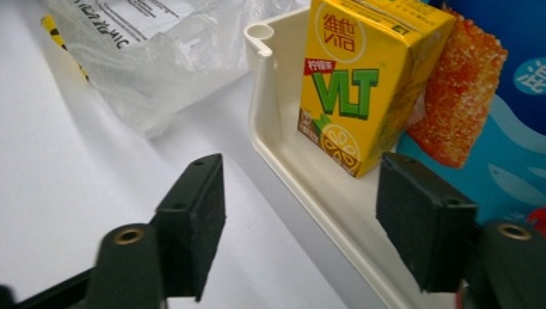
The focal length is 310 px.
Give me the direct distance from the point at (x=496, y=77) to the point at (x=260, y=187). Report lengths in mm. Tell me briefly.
Just about 148 mm.

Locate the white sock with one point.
The camera can't see the white sock from here.

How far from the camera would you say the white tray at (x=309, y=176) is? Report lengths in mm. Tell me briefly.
Around 219 mm.

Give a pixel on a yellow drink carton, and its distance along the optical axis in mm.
(x=361, y=76), 167 mm

